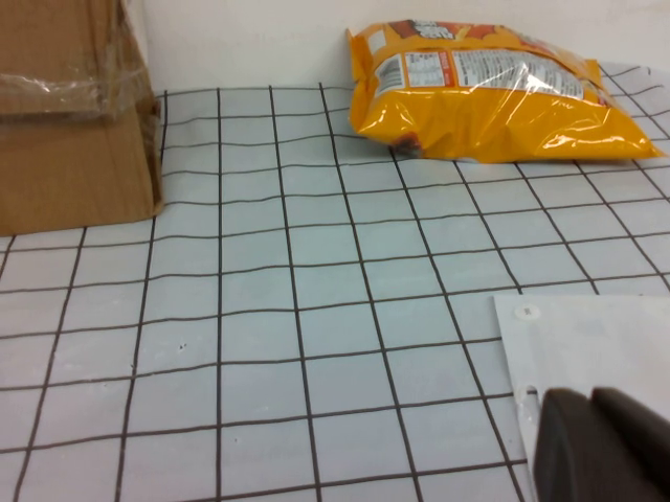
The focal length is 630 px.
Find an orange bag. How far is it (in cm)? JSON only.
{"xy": [493, 90], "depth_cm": 50.4}
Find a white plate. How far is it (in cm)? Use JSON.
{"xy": [597, 339], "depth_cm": 39.8}
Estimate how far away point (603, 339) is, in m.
0.398
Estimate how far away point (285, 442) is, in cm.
33.8
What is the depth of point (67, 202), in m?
0.444
